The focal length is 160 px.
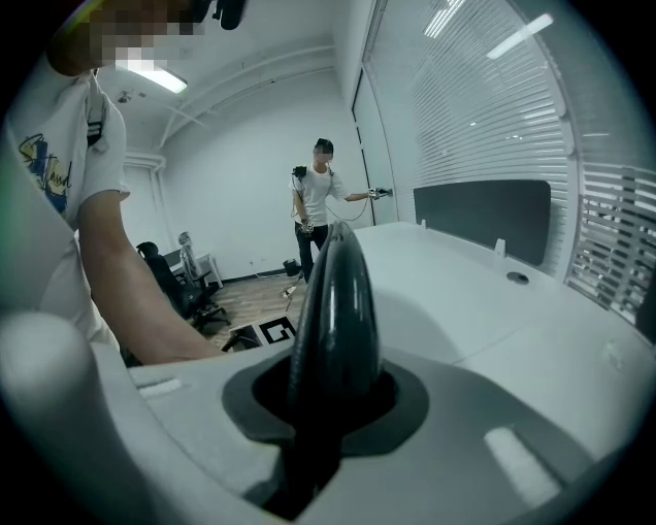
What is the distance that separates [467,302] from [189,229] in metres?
3.947

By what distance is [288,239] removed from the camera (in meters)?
2.592

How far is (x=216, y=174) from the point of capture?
2208 millimetres

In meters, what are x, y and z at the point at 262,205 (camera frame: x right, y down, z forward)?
(-1.099, -0.951, 2.407)

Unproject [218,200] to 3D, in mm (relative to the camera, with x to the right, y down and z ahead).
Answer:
(-1989, -1118, 2362)

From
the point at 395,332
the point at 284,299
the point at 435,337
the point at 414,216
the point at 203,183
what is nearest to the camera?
the point at 435,337

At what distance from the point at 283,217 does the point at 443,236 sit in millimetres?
2327

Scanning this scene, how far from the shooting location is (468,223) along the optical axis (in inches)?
19.36

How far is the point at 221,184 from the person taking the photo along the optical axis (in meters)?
2.268

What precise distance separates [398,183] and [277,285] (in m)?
2.135

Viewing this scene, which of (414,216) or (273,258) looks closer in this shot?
(414,216)

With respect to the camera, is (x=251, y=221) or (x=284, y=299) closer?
(x=284, y=299)

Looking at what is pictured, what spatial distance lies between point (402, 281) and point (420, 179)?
780 mm

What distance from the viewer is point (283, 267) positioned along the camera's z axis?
2.766 metres

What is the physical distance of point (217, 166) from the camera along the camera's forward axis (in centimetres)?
216.0

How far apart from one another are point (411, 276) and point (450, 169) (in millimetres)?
579

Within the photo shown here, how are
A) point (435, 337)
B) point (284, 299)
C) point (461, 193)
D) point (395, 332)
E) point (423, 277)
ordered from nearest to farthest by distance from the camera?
point (435, 337), point (395, 332), point (423, 277), point (461, 193), point (284, 299)

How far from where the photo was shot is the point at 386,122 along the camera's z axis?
0.958m

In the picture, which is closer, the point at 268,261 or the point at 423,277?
the point at 423,277

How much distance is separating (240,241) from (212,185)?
1.188 meters

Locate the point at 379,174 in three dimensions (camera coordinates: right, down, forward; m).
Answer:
(0.556, -0.959, 1.516)

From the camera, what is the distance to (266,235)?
2577 mm

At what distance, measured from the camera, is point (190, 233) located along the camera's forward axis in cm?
255.3
